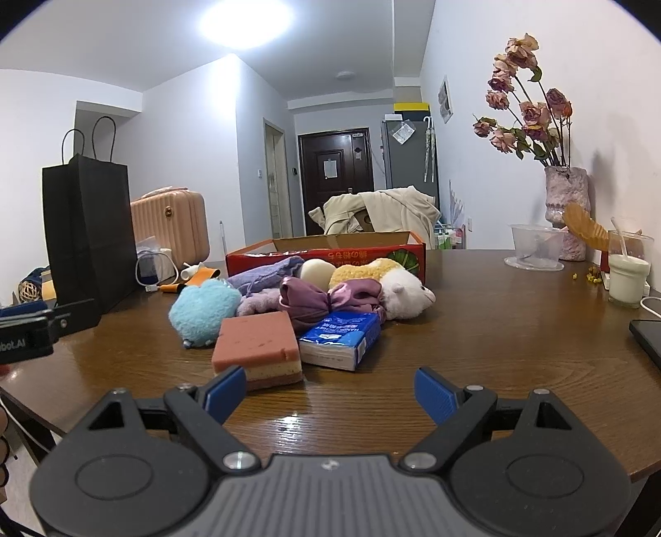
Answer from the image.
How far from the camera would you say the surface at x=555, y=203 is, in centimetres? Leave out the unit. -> 58.6
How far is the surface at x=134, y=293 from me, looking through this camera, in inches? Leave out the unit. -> 24.5
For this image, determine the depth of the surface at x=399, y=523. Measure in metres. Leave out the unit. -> 0.039
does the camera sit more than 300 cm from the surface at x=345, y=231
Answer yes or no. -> No.
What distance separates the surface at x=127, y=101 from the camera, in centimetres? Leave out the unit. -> 243.8
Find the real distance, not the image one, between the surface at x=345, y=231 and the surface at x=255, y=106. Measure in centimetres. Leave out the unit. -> 280.4
